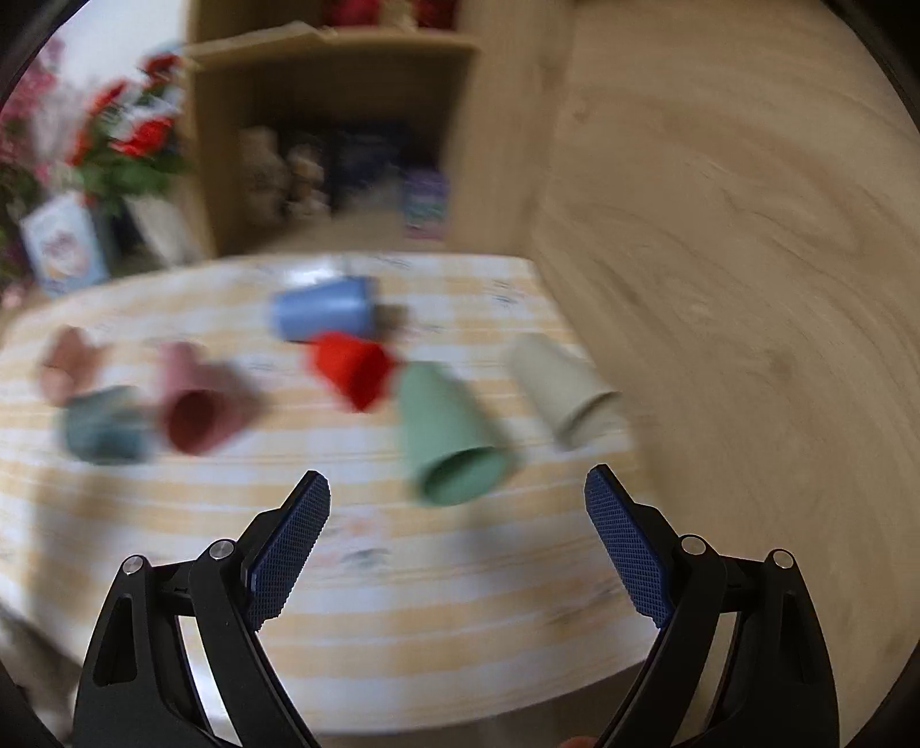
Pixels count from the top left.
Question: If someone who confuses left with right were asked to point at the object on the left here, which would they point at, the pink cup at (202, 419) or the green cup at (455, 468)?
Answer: the green cup

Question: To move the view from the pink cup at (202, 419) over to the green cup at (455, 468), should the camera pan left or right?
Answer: right

